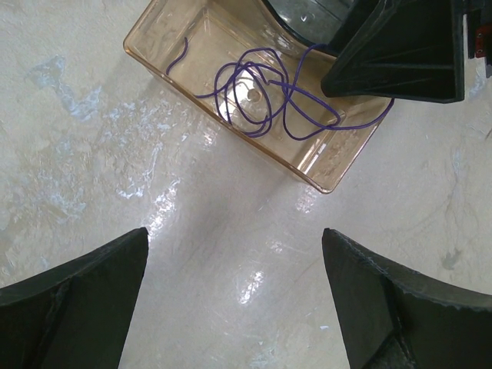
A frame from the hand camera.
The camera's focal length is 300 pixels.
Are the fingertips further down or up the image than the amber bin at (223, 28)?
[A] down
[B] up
A
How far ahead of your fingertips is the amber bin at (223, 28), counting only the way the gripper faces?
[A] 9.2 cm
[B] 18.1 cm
B
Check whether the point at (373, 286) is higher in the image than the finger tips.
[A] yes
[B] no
B
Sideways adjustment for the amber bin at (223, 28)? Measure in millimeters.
13 mm left.
